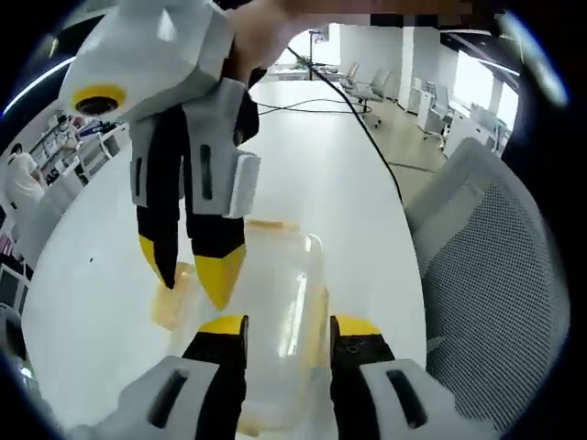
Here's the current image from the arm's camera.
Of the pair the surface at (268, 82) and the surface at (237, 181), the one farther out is the surface at (268, 82).
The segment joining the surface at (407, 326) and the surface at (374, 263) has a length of 9.3 centimetres.
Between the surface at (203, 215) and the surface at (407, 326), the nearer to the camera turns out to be the surface at (203, 215).
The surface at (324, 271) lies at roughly 22.6 centimetres from the camera.
